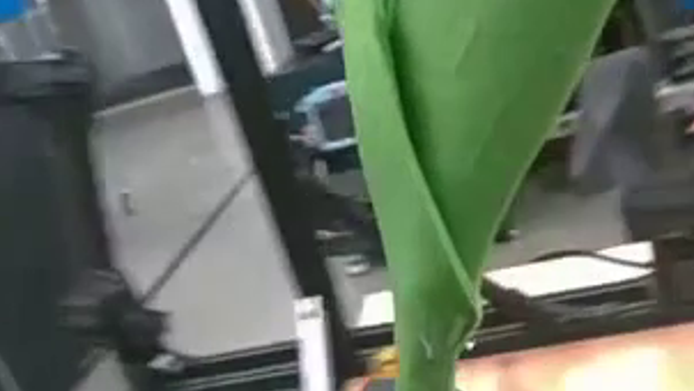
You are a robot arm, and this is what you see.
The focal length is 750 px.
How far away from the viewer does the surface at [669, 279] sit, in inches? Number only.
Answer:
28.3
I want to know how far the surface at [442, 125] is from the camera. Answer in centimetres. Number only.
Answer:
8.1
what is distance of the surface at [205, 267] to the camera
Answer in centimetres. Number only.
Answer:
371.1
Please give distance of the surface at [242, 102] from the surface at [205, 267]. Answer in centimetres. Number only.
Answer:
309.8
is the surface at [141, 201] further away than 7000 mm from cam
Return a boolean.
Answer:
False
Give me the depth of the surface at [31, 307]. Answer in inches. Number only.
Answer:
109.8
